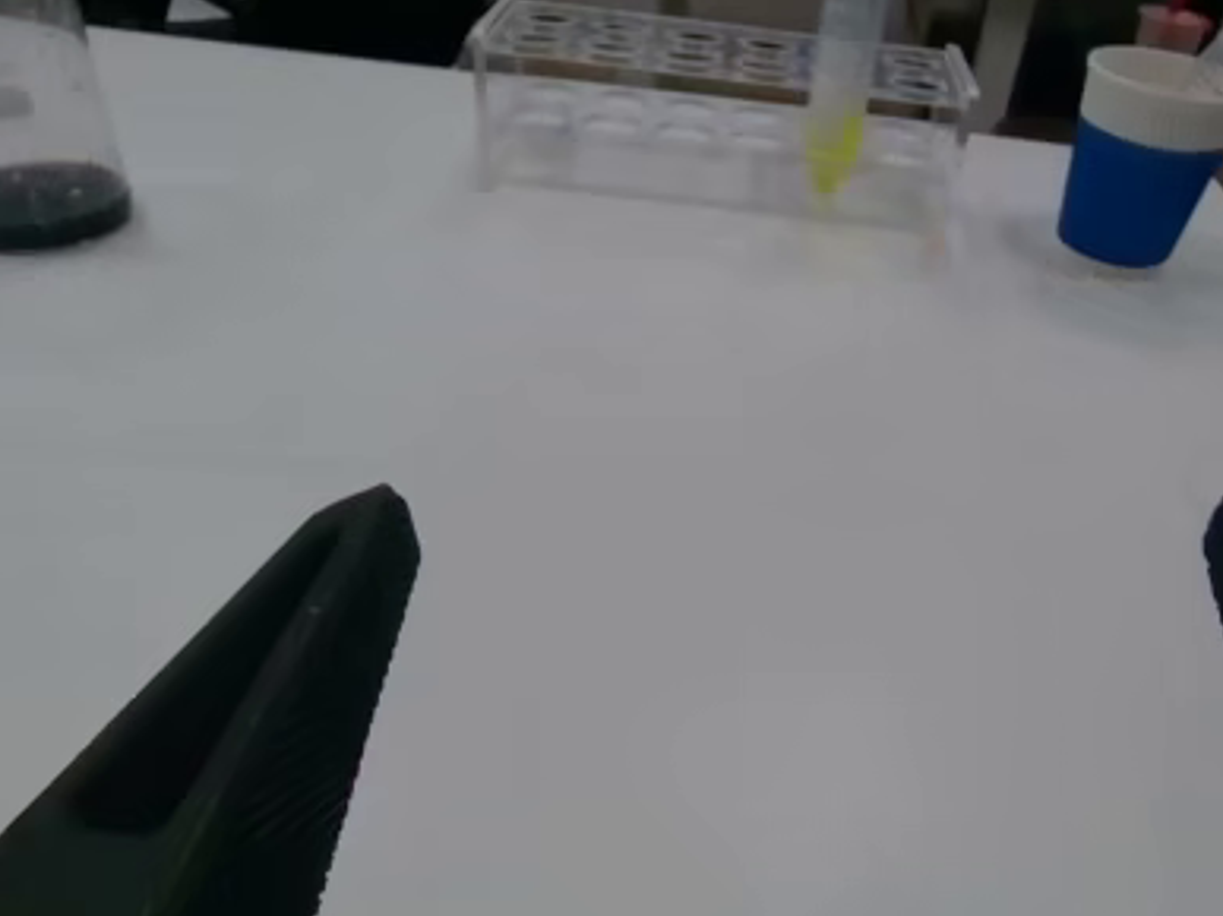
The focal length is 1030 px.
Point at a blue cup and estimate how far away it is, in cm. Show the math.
Position in the image: (1167, 105)
Edges: (1110, 264), (1180, 55)
Span in the image = √((1180 - 1110)² + (264 - 55)²) = 220 px
True span ≈ 10.4 cm
Distance from the camera = focal length · true span / span in the image = 1030 · 10.4 / 220 = 48.7 cm
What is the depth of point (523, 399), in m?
0.387
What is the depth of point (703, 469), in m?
0.367
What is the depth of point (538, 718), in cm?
27.9
